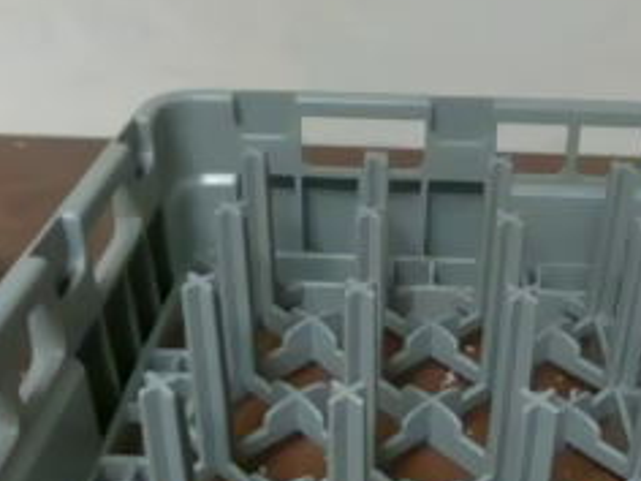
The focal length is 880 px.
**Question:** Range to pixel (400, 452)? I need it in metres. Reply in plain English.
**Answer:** The range from the camera to pixel (400, 452) is 0.344 metres.

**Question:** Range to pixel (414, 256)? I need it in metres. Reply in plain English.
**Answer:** The range from the camera to pixel (414, 256) is 0.440 metres.

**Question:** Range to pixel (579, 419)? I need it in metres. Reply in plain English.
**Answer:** The range from the camera to pixel (579, 419) is 0.347 metres.

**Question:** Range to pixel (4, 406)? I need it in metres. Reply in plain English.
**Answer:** The range from the camera to pixel (4, 406) is 0.271 metres.

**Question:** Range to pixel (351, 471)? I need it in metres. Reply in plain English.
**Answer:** The range from the camera to pixel (351, 471) is 0.267 metres.

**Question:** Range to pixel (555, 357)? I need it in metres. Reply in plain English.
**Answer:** The range from the camera to pixel (555, 357) is 0.397 metres.

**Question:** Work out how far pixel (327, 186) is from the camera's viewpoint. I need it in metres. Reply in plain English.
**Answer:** Along the camera's viewing axis, pixel (327, 186) is 0.435 metres out.

